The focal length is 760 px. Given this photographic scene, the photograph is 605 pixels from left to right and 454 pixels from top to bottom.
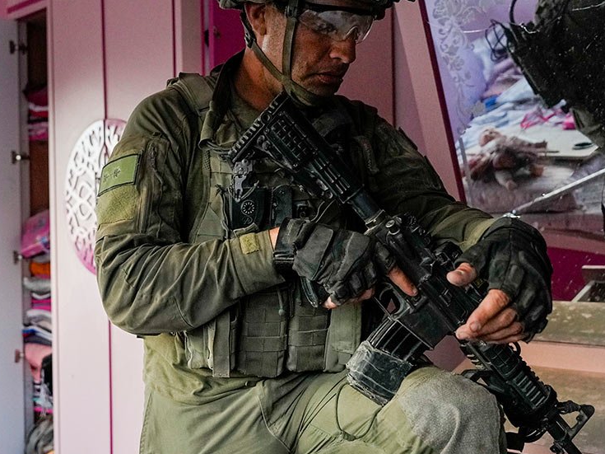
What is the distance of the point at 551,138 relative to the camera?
6.49ft

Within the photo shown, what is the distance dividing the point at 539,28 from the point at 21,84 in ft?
8.17

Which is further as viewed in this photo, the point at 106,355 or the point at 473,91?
the point at 106,355

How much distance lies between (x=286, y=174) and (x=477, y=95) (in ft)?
2.82

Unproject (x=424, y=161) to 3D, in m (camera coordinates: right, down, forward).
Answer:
(0.24, -0.13, 1.57)

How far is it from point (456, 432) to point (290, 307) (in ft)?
1.18

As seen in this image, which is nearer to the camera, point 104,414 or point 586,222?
point 586,222

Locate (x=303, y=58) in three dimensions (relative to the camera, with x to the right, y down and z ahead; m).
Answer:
(0.00, -0.30, 1.39)

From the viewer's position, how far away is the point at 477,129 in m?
2.09

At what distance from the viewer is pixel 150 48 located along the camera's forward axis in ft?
8.40

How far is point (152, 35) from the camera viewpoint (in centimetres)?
255

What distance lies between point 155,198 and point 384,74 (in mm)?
1413

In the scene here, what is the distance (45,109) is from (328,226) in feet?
8.60

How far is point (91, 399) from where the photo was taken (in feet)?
9.12

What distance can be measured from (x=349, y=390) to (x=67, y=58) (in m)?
2.07

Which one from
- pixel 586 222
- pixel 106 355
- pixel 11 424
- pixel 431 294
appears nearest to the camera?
pixel 431 294

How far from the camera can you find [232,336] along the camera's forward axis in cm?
132

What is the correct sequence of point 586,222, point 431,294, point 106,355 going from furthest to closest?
point 106,355
point 586,222
point 431,294

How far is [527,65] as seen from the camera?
1.96 metres

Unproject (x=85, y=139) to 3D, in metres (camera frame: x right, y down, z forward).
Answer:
(-0.82, -0.33, 2.81)

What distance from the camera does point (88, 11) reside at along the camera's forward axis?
2785 mm

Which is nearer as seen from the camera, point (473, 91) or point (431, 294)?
point (431, 294)

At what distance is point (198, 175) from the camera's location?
1.43 meters
